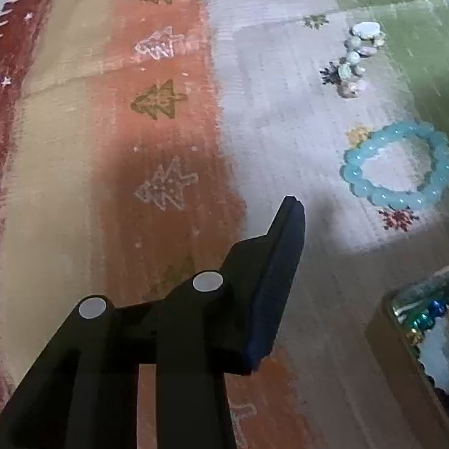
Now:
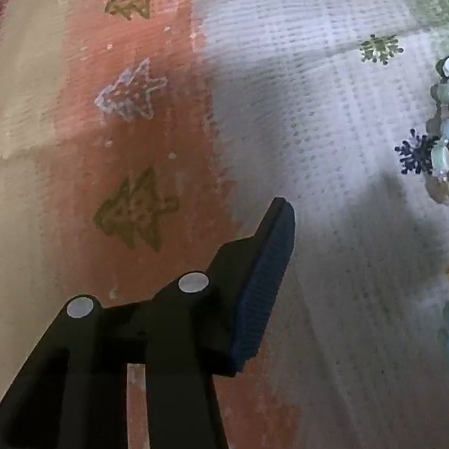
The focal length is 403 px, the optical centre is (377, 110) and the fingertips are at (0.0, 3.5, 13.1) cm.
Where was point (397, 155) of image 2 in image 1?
[320, 75]
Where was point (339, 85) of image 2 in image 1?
[288, 38]
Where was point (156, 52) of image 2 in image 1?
[176, 22]
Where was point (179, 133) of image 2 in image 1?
[189, 64]
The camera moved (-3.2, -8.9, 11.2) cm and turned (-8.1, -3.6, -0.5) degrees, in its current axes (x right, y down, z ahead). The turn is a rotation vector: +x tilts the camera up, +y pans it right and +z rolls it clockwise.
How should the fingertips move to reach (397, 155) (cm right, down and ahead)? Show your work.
Same point in image 1: (320, 75)
Lens distortion: small
With the camera's turn undone = (320, 75) rotated by (8.1, 3.6, 0.5) degrees = (345, 17)
Shift in y = 17 − 155 = -138 px
Pixels from centre = 17 − 110 = -93 px
Depth = (focal length × move down − pixels from centre × move ahead) ÷ shift = (403 × (-8.9) − (-93) × 11.2) ÷ (-138) = (-3586.7 − (-1041.6)) ÷ (-138) = -2545.1 ÷ (-138) = 18.4 cm
Right of the camera = (x − centre x) × depth ÷ focal length = (397 − 377) × 18.4 ÷ 403 = 0.9 cm
Down from the camera = (y − centre y) × depth ÷ focal length = (155 − 110) × 18.4 ÷ 403 = 2.1 cm
Offset = (right, down, depth) − fingertips = (0.9, 2.1, 18.4) − (0.0, 3.5, 13.1) = (0.9, -1.4, 5.3) cm
If I closed now, would that point be between the fingertips? no
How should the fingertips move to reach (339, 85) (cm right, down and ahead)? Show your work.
Same point in image 1: (288, 38)
Lens distortion: small
With the camera's turn undone = (288, 38) rotated by (8.1, 3.6, 0.5) degrees = (312, -22)
Shift in y = -22 − 85 = -107 px
Pixels from centre = -22 − 110 = -132 px
Depth = (focal length × move down − pixels from centre × move ahead) ÷ shift = (403 × (-8.9) − (-132) × 11.2) ÷ (-107) = (-3586.7 − (-1478.4)) ÷ (-107) = -2108.3 ÷ (-107) = 19.7 cm
Right of the camera = (x − centre x) × depth ÷ focal length = (339 − 377) × 19.7 ÷ 403 = -1.9 cm
Down from the camera = (y − centre y) × depth ÷ focal length = (85 − 110) × 19.7 ÷ 403 = -1.2 cm
Offset = (right, down, depth) − fingertips = (-1.9, -1.2, 19.7) − (0.0, 3.5, 13.1) = (-1.9, -4.7, 6.6) cm
If I closed now, would that point be between the fingertips? no
